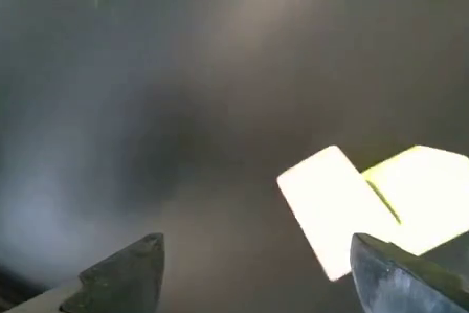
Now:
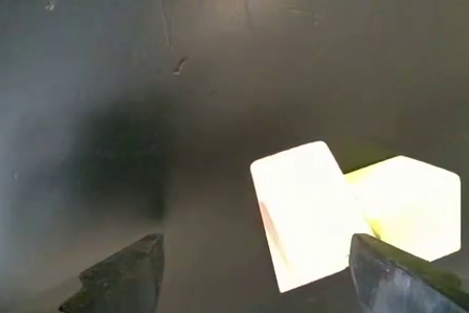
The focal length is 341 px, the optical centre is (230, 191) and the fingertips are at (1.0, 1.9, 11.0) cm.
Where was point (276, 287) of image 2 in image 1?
[325, 276]
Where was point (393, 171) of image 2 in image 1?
[408, 163]
